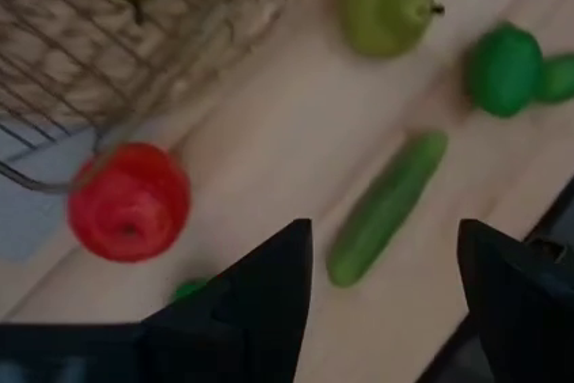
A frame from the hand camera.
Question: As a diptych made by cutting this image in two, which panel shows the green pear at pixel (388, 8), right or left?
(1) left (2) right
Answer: (2) right

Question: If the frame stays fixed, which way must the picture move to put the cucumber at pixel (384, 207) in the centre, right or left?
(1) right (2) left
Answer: (2) left

